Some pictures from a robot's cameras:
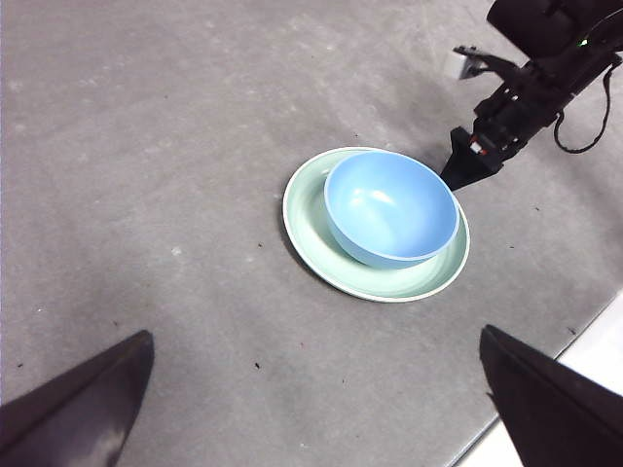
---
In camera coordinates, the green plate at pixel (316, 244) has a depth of 44.7 cm.
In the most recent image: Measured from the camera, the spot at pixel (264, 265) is 43.0 cm away.
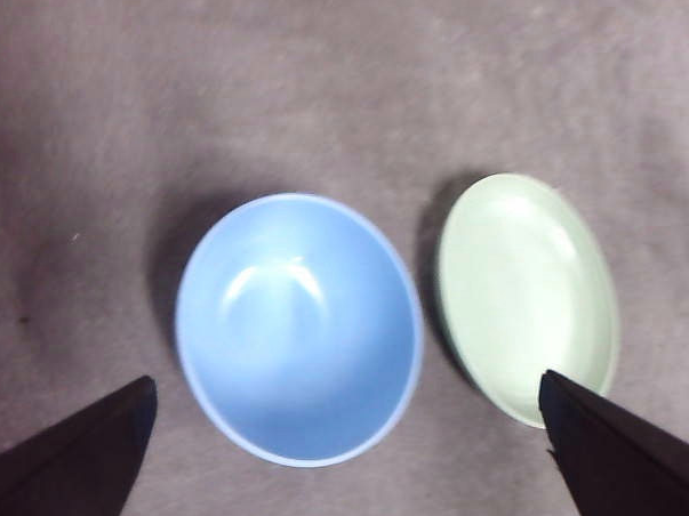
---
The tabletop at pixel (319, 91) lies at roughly 37.0 cm from the camera.
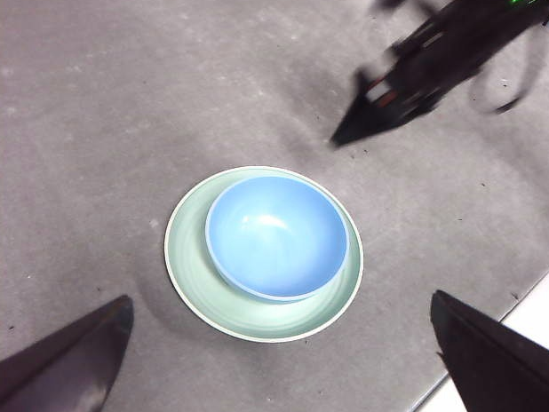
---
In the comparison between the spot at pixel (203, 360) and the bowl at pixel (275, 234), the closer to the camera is the spot at pixel (203, 360).
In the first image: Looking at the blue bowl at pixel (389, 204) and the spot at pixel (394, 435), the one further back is the blue bowl at pixel (389, 204).
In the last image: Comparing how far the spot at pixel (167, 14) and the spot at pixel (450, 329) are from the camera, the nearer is the spot at pixel (450, 329).
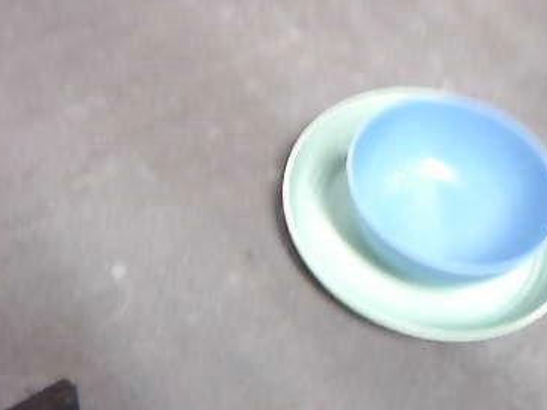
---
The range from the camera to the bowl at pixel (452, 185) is 48.2 cm.
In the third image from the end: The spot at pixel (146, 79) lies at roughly 30.4 cm from the camera.
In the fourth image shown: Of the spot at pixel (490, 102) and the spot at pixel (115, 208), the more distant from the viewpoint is the spot at pixel (490, 102).
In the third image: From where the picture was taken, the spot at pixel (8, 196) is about 41.7 cm away.
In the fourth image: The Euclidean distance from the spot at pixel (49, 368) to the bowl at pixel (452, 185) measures 28.7 cm.
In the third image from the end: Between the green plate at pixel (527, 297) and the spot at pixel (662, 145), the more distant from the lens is the spot at pixel (662, 145).
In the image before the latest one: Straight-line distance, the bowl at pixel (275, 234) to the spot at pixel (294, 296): 9.8 cm.
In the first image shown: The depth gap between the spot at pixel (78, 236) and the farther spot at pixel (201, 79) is 16.0 cm.
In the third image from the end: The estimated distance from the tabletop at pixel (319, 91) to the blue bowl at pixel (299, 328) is 17.1 cm.
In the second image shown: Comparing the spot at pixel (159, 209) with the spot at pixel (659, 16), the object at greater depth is the spot at pixel (659, 16).
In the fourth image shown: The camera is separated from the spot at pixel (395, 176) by 48.5 cm.
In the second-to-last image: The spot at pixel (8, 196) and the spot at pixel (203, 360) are 26.0 cm apart.
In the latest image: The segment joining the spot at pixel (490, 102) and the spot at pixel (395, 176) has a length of 12.7 cm.
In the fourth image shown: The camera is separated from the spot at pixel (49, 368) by 38.8 cm.
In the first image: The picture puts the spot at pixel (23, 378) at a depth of 33.7 cm.
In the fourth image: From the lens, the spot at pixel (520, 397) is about 39.5 cm away.
